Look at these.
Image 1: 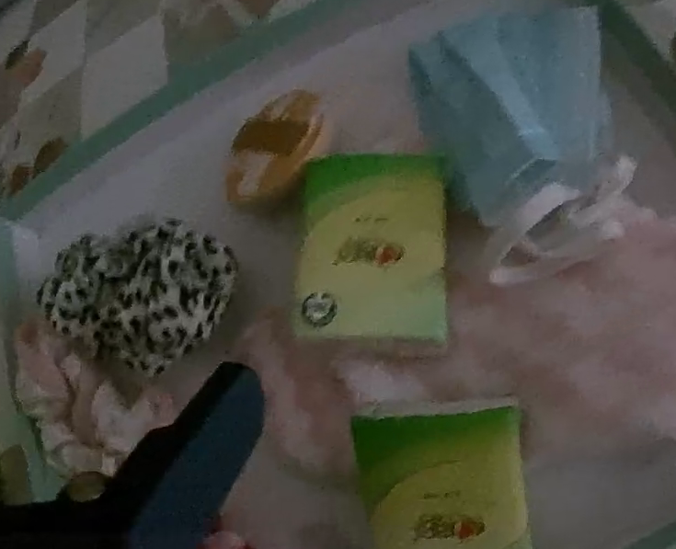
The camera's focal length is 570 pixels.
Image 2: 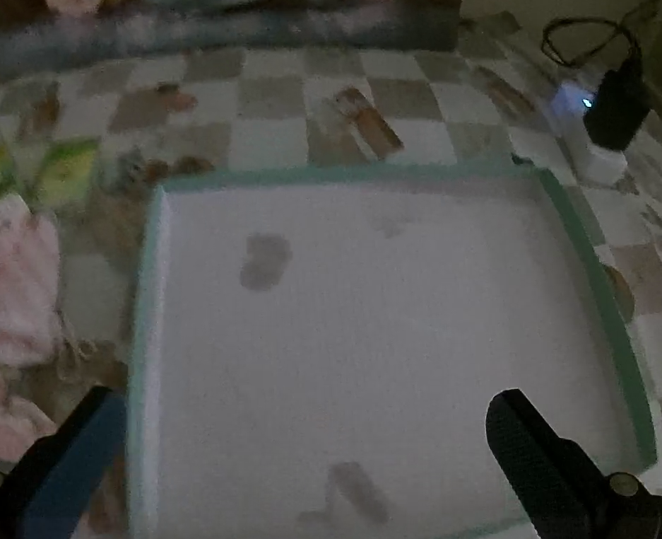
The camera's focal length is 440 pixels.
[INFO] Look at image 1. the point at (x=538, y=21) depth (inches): 7.5
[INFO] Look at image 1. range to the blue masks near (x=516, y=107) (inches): 6.4
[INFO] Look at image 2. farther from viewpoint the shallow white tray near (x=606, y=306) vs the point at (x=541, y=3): point at (x=541, y=3)
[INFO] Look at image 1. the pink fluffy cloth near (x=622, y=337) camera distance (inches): 5.7
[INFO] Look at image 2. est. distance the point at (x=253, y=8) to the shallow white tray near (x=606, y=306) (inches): 17.3
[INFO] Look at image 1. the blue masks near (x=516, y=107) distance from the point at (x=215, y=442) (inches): 5.1
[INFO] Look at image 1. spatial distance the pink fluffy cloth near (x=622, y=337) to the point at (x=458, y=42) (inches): 4.8
